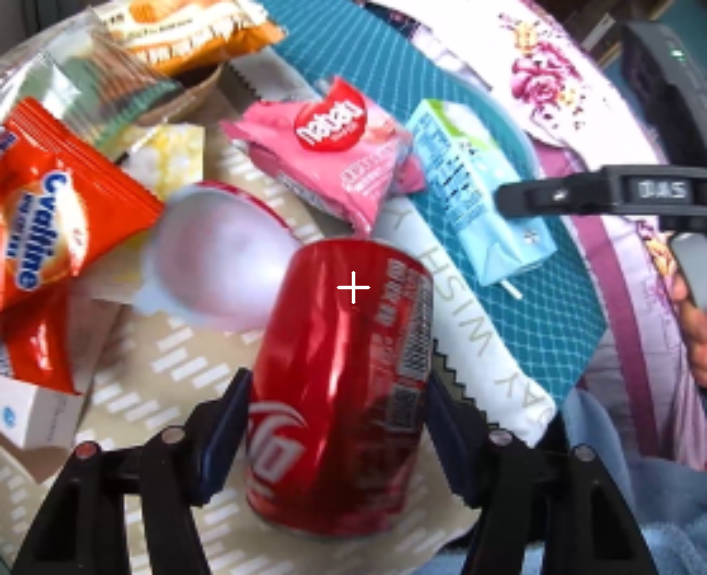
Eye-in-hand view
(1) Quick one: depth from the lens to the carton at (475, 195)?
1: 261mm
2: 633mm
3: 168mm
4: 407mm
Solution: 3
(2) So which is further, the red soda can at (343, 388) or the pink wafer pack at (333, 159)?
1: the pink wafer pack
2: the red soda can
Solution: 1
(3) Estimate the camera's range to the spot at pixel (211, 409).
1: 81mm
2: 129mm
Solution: 1
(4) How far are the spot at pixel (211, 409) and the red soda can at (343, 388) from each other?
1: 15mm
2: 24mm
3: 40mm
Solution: 3
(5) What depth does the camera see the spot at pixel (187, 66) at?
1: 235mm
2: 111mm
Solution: 2
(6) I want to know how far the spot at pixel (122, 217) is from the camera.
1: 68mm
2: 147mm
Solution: 1
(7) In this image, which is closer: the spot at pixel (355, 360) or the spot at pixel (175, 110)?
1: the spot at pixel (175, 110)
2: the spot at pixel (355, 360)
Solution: 2
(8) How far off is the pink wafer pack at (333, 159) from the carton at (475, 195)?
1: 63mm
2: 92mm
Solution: 2
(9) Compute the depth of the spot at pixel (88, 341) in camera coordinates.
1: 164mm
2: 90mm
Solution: 2
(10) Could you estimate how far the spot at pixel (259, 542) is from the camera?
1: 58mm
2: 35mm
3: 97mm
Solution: 3
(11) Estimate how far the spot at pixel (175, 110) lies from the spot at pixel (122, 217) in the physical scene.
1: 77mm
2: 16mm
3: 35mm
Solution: 1
